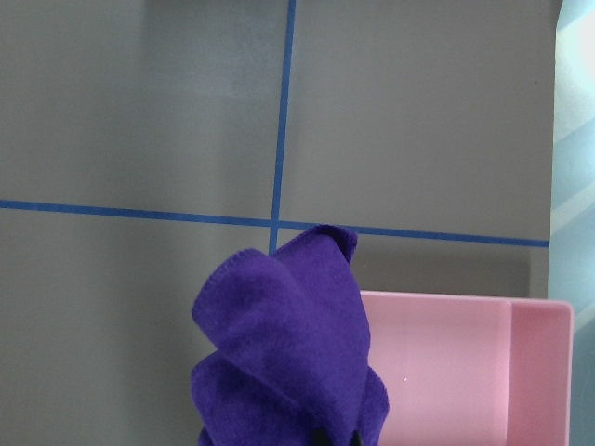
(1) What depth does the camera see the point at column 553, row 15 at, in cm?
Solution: about 63.7 centimetres
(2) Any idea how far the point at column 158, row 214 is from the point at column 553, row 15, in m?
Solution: about 0.638 metres
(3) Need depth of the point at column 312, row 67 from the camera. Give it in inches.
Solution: about 22.8 inches
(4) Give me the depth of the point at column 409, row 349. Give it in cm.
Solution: about 57.6 centimetres
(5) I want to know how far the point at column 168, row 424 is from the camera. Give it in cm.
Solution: about 52.9 centimetres
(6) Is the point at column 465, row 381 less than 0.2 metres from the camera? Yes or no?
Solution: no
